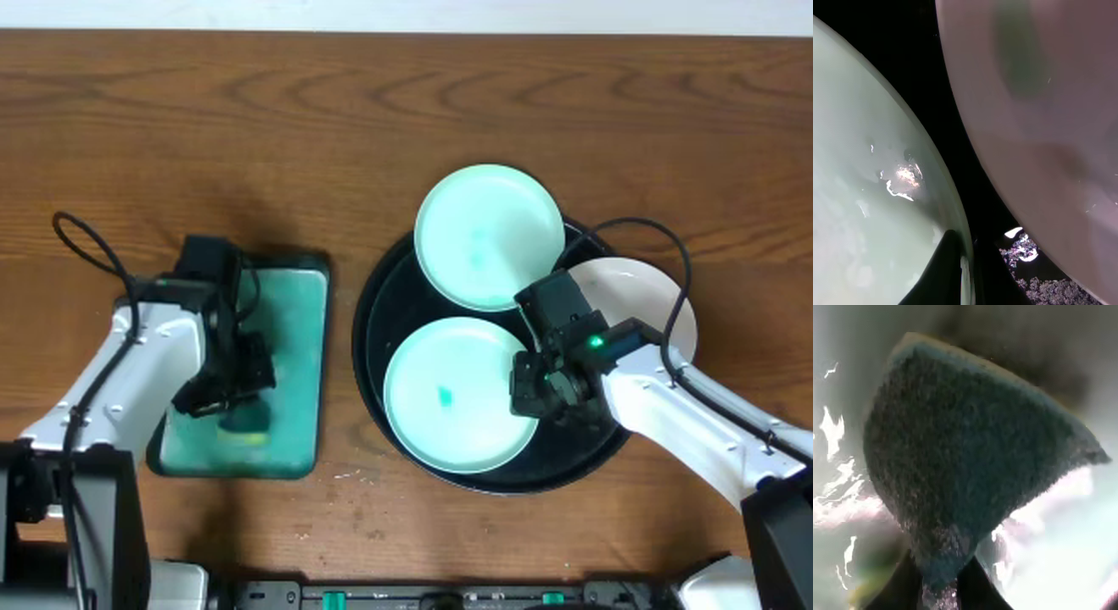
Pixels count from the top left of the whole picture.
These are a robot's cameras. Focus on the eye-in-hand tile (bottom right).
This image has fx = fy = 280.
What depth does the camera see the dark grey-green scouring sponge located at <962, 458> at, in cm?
7.6 cm
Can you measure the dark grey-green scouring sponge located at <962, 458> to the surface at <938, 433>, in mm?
9 mm
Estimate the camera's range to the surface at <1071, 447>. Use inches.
3.4 in
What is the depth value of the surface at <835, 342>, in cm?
7.1 cm
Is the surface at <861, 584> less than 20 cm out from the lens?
yes
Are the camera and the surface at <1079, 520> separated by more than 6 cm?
yes
